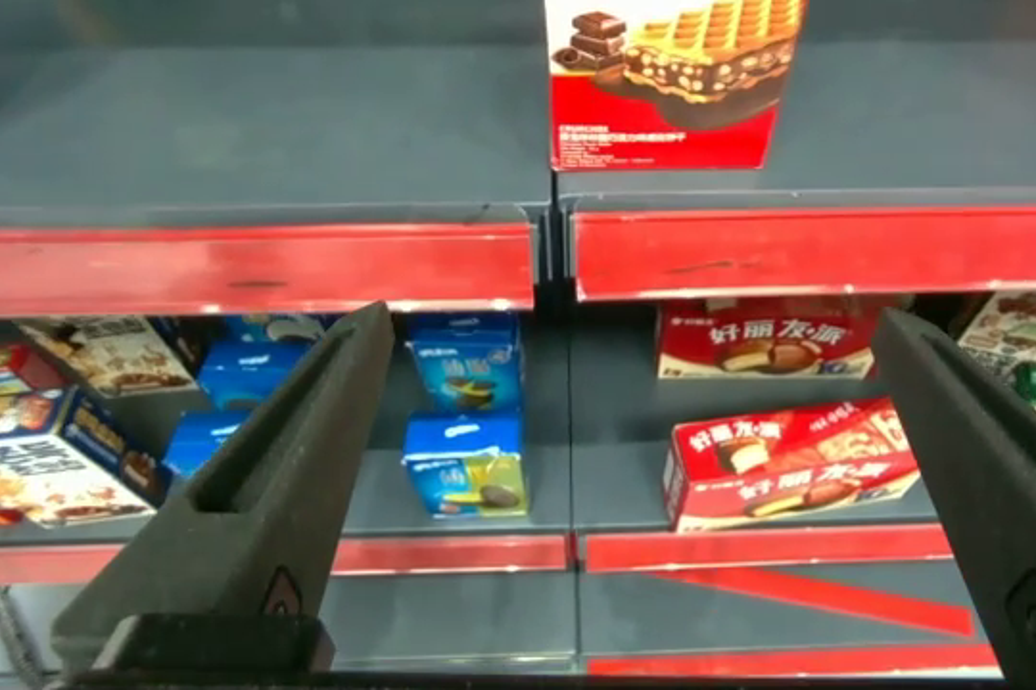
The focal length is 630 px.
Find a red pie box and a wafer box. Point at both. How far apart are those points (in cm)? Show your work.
Red pie box: pixel (768, 466), depth ~ 49.2 cm
Wafer box: pixel (668, 66), depth ~ 22.6 cm
Offset in the image plane ~ 22.8 cm
Depth offset = 49.2 - 22.6 = 26.6 cm
Distance = sqrt(offset in the image plane**2 + depth offset**2) = sqrt(22.8**2 + 26.6**2) = 35.0 cm
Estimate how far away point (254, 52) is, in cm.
32.2
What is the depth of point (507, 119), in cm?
28.8
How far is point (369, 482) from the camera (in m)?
0.594
